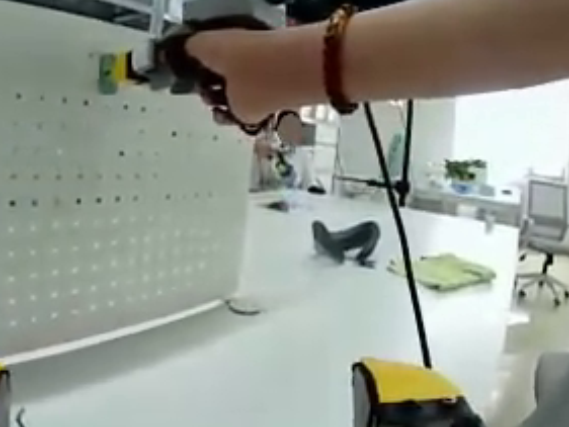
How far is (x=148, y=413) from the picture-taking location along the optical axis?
0.360 m

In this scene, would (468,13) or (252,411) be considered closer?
(468,13)

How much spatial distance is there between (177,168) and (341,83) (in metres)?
0.329

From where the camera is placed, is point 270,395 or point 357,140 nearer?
point 270,395

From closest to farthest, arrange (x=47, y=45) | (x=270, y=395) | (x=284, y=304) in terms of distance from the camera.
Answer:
(x=47, y=45) → (x=270, y=395) → (x=284, y=304)

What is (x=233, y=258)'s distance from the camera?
2.172 ft

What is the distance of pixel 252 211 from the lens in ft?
5.013

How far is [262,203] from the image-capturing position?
1714mm

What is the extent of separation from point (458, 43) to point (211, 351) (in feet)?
1.435

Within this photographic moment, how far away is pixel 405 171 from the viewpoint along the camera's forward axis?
222.5 cm

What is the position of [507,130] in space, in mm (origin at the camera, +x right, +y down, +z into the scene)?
(2856, -921, 4796)

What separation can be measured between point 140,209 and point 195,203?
95mm

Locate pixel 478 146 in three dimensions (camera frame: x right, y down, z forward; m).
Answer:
(2.493, -0.750, 4.972)

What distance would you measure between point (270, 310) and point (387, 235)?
0.791 m

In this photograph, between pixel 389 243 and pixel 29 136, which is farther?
pixel 389 243

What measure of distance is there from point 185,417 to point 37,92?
34.3 cm

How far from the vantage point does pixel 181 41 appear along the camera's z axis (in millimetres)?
310

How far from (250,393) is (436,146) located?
5289 millimetres

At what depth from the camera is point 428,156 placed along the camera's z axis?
17.248ft

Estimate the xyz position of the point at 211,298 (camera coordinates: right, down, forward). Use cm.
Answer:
(-10.7, 13.0, 63.7)

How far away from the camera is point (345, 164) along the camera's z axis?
17.001ft

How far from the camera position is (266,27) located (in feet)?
1.015

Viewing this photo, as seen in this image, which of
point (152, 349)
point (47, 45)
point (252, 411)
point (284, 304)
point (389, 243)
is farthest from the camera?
point (389, 243)
